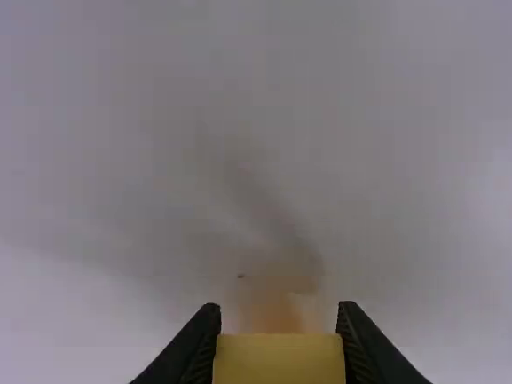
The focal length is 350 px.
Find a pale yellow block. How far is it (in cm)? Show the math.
Pixel: (259, 368)
Opposite edges: (214, 368), (344, 368)
Apparent span = 344 - 214 = 130 px
Physical span ≈ 3.2 cm
Distance from the camera = focal length × physical span / apparent span = 350 × 3.2 / 130 = 8.6 cm
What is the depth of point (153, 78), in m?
0.08
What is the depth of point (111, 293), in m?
0.11
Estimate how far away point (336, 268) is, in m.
0.10
